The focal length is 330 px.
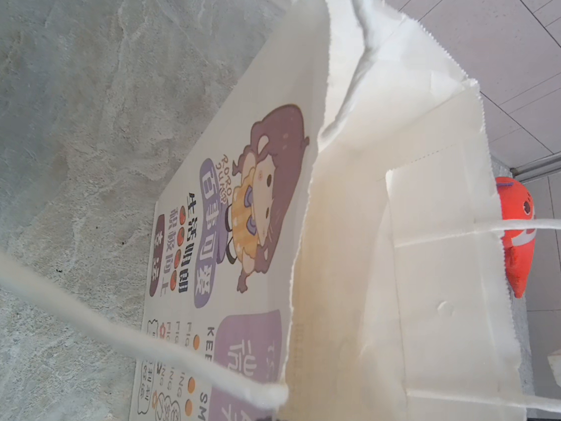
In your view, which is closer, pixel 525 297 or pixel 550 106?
pixel 550 106

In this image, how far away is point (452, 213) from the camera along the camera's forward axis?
215 mm

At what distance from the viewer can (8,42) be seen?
1.019 ft

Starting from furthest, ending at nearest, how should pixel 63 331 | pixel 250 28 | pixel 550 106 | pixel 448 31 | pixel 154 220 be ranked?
pixel 550 106 > pixel 448 31 > pixel 250 28 > pixel 154 220 > pixel 63 331

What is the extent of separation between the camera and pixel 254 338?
0.404ft

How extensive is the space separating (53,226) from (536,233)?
102.6 cm

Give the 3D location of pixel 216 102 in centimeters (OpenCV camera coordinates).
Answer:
(-8.1, -12.3, 42.2)

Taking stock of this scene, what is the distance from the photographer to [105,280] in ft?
0.99

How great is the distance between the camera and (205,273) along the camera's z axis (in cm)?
18.2

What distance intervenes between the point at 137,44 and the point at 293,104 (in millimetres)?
329

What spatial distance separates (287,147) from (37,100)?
0.990ft

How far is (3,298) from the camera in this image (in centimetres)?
25.7

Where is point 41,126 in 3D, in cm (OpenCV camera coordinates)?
(-22.1, -7.1, 30.6)

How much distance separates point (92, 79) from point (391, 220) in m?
0.32

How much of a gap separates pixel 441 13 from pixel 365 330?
535 millimetres

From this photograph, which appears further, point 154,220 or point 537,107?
point 537,107

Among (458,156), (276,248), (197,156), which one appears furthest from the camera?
(197,156)

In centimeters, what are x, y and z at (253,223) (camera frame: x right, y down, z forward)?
(-1.2, 0.6, 14.2)

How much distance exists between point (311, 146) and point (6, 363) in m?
0.29

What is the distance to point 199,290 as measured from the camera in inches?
7.31

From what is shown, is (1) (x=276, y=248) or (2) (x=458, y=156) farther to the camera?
(2) (x=458, y=156)

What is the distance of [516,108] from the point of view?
27.95 inches

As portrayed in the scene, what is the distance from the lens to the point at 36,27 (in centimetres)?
32.9
